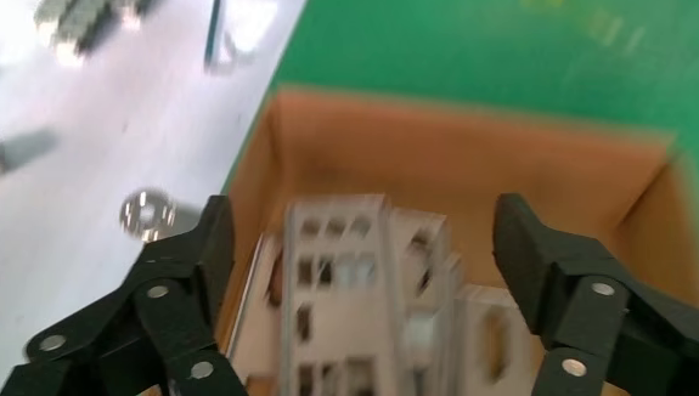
Prompt: Distance of the point at (131, 107) from the lens? (Unit: centimetres) Leave out the unit.
Response: 46.5

Prompt: Which one is less deep in the scene, the point at (319, 256) or the point at (215, 123)?
Response: point at (319, 256)

Prompt: Taking depth into account, what's the distance between the point at (300, 83) and the point at (12, 196)? (Unit: centimetres) Leave out the unit.
Response: 25.6

Prompt: What's the camera's distance to the point at (12, 196)? (Unit: centimetres) Leave out the unit.
Response: 40.6

Prompt: Need depth of the point at (554, 90) from the camera. (Unit: centimetres) Leave out the unit.
Response: 33.1

